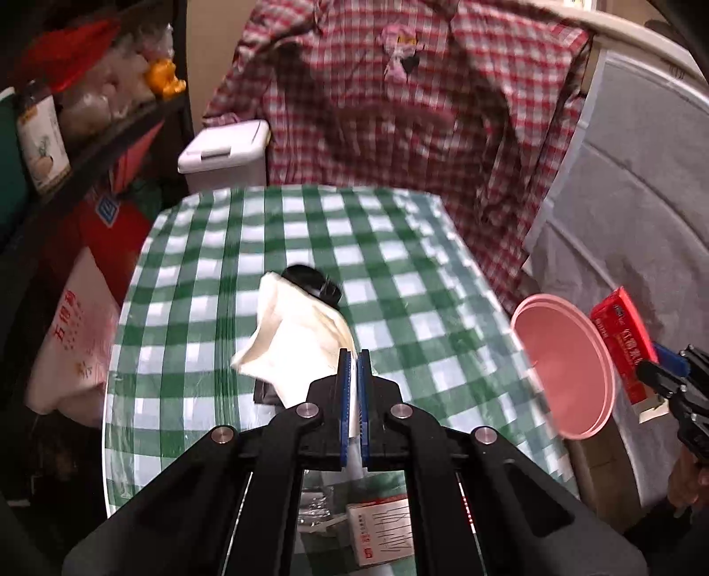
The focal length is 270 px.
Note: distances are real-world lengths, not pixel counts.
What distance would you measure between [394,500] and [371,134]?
0.705 m

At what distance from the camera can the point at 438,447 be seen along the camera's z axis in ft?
0.199

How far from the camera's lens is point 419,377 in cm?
24.2

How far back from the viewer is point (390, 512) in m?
0.135

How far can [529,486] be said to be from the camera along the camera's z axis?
43 mm

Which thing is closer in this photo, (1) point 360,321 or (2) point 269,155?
(1) point 360,321

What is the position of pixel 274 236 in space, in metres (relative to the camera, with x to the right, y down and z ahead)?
(-0.105, -0.067, 0.342)

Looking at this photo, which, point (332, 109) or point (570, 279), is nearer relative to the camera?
point (570, 279)

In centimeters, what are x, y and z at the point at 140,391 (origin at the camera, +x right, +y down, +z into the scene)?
(-20.8, 10.0, 18.9)

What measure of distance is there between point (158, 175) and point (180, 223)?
43.2cm

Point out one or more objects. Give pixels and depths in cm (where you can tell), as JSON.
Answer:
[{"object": "crumpled white tissue", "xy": [294, 337], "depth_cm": 13.1}, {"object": "box", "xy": [625, 340]}, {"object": "green checked table", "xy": [399, 248], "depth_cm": 35.4}, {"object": "bin", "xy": [567, 363], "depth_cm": 39.6}]

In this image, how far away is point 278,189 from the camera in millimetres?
402

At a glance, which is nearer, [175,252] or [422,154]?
[175,252]

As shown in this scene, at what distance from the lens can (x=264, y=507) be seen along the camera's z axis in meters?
0.041

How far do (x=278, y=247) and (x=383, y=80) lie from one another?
0.499m

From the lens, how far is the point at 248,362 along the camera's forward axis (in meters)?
0.127

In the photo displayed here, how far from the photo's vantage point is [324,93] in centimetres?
54.1

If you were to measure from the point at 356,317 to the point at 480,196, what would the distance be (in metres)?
0.476
